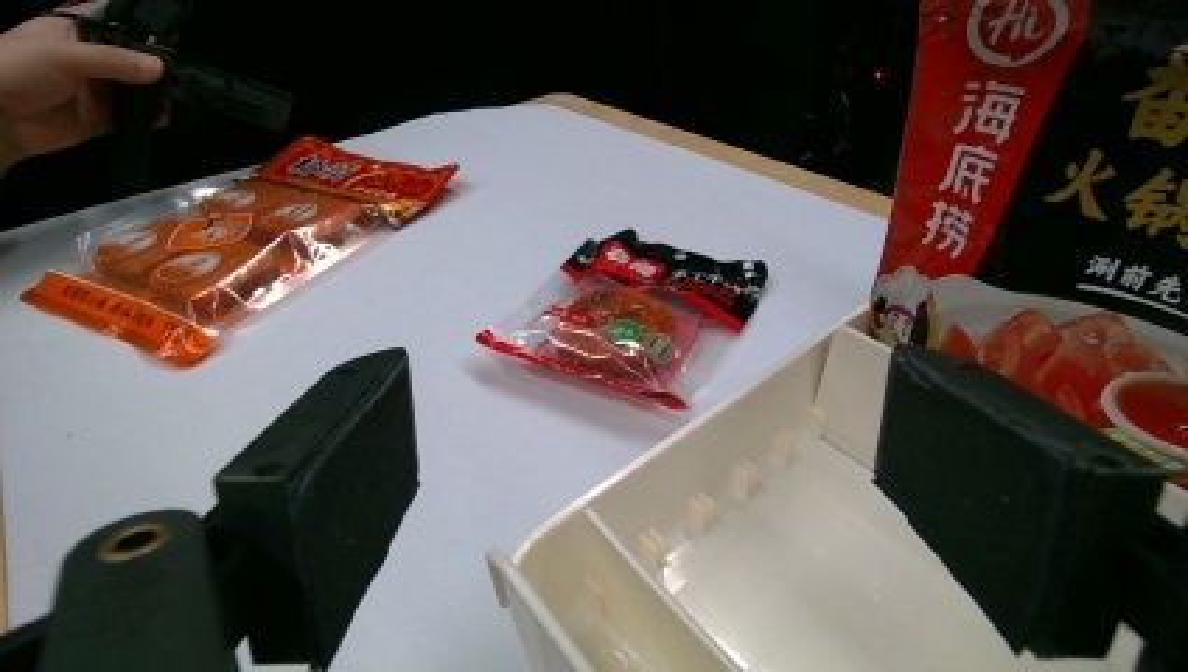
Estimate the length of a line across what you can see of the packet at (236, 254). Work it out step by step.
Real size ~ 26.1 cm
Edges: (84, 323), (426, 169)
Apparent size = sqrt((426 - 84)**2 + (323 - 169)**2) = 375 px
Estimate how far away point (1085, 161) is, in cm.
16.9
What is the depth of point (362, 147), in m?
0.591
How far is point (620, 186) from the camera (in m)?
0.497
